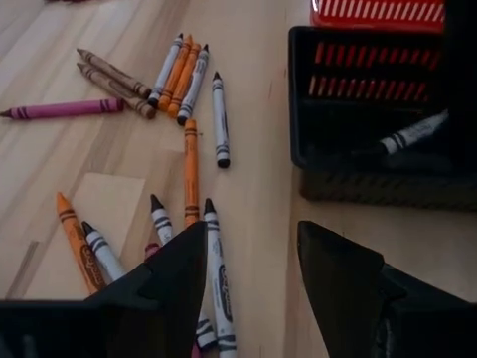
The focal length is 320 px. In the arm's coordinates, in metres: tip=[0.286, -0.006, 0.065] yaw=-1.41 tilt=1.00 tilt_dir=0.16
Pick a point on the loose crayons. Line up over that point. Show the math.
Loose crayons: pixel (182, 80)
Going straight down, the gripper lands at: (248, 302)
Gap right in the picture ≈ -0.047 m
Gap up in the picture ≈ 0.165 m
Picture right, in the arm's axes = (cos(yaw), sin(yaw)) = (cos(-1.41), sin(-1.41)) = (0.160, -0.987)
Picture up, in the arm's axes = (-sin(yaw), cos(yaw)) = (0.987, 0.160)
Move = gap right * picture right + gap up * picture up = -0.047 * (0.160, -0.987) + 0.165 * (0.987, 0.160) = (0.155, 0.073) m
Target = tip + move = (0.286, -0.006) + (0.155, 0.073) = (0.441, 0.067) m
Length of the move = sqrt(0.155^2 + 0.073^2) = 0.171 m
Lined up before the move (within 0.02 m)? 0.171 >= 0.02, so no
